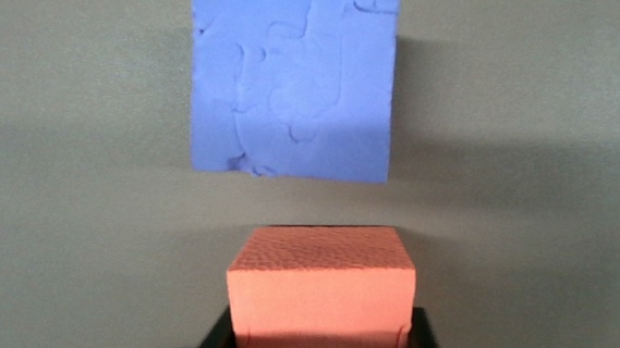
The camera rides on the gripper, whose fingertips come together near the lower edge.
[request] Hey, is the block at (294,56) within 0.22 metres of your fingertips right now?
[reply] Yes.
